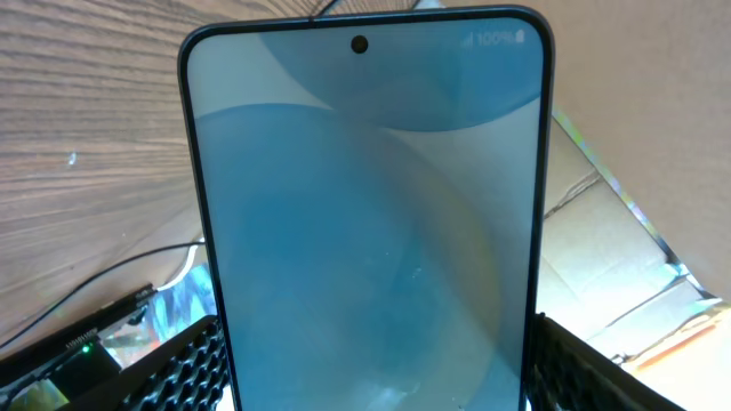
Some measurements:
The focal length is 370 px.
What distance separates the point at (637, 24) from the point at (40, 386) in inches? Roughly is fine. around 31 inches
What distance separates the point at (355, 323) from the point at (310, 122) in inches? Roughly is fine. around 2 inches
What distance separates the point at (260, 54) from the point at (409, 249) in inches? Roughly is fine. around 2 inches
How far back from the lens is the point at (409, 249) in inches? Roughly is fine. around 3 inches
